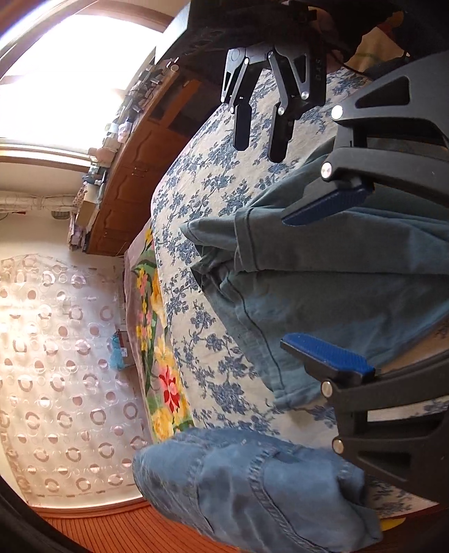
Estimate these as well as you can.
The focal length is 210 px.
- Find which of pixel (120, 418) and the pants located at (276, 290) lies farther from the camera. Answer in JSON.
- {"estimate": "pixel (120, 418)"}
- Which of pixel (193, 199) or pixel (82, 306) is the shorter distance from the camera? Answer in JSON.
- {"estimate": "pixel (193, 199)"}
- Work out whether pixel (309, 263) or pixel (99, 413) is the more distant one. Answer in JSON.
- {"estimate": "pixel (99, 413)"}
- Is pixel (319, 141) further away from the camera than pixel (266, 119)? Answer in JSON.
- {"estimate": false}
